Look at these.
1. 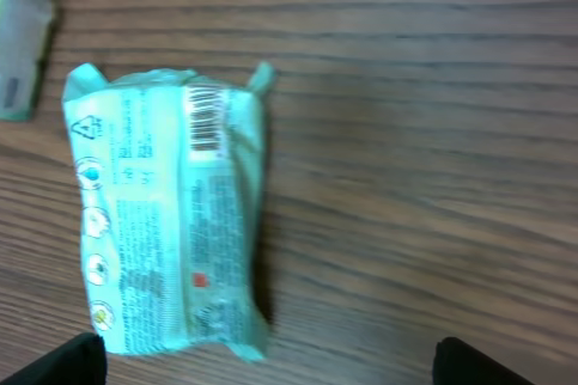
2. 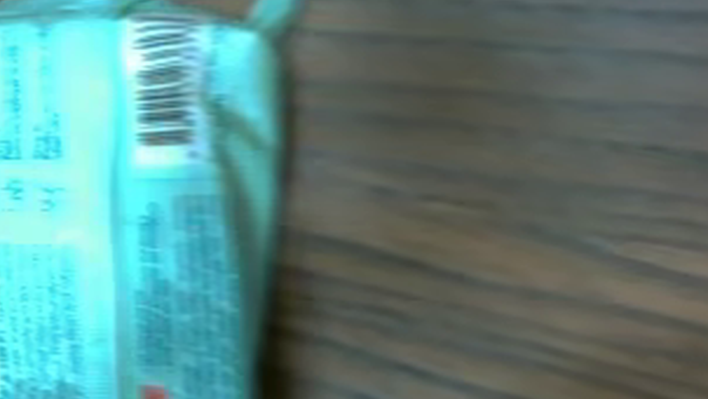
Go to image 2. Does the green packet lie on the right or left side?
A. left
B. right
A. left

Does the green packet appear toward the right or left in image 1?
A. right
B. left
B. left

